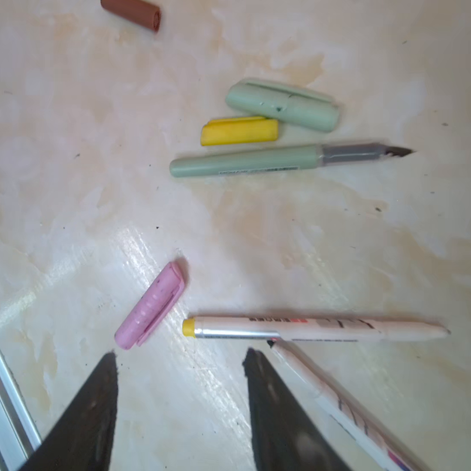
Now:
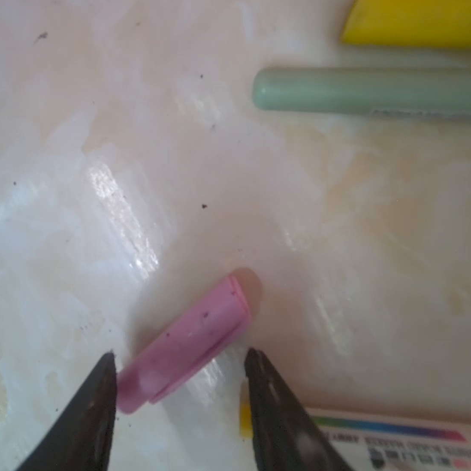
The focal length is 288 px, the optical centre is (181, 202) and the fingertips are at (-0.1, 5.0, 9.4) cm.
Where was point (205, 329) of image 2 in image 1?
[159, 290]
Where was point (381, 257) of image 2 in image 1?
[245, 242]
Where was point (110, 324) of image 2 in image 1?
[114, 302]
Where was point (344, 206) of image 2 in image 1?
[223, 219]
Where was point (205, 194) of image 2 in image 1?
[158, 221]
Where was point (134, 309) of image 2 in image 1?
[126, 290]
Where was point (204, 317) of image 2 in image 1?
[158, 283]
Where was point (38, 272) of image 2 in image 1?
[75, 276]
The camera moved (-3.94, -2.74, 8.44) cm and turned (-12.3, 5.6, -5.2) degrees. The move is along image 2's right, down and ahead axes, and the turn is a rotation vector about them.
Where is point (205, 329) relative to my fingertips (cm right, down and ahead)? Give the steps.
Same point in image 1: (159, 290)
Lens distortion: small
Corrected for the turn = (159, 290) rotated by (12.3, -5.6, 5.2) degrees = (127, 223)
Disparity in y = 223 − 329 = -106 px
Pixels from centre = 223 − 202 = 21 px
Depth = (focal length × move down − pixels from centre × move ahead) / disparity = (288 × (-2.74) − 21 × 8.44) / (-106) = (-789.12 − 177.24) / (-106) = -966.36 / (-106) = 9.1 cm
Right of the camera ≈ 0.8 cm
Down from the camera ≈ 3.8 cm
Offset = (right, down, depth) − fingertips = (0.8, 3.8, 9.1) − (-0.1, 5.0, 9.4) = (0.9, -1.2, -0.3) cm
Would closing now pinch that exact spot? maybe
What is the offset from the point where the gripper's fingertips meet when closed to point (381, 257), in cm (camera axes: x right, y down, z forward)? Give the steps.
Same point in image 1: (245, 242)
Lens distortion: small
Corrected for the turn = (245, 242) rotated by (12.3, -5.6, 5.2) degrees = (215, 184)
Disparity in x = 215 − 381 = -166 px
Pixels from centre = 215 − 181 = 34 px
Depth = (focal length × move right − pixels from centre × move ahead) / disparity = (288 × (-3.94) − 34 × 8.44) / (-166) = (-1134.72 − 286.96) / (-166) = -1421.68 / (-166) = 8.6 cm
Right of the camera = (x − centre x) × depth / focal length = (381 − 181) × 8.6 / 288 = 6.0 cm
Down from the camera = (y − centre y) × depth / focal length = (257 − 202) × 8.6 / 288 = 1.6 cm
Offset = (right, down, depth) − fingertips = (6.0, 1.6, 8.6) − (-0.1, 5.0, 9.4) = (6.1, -3.4, -0.8) cm
Would closing now pinch that exact spot? no
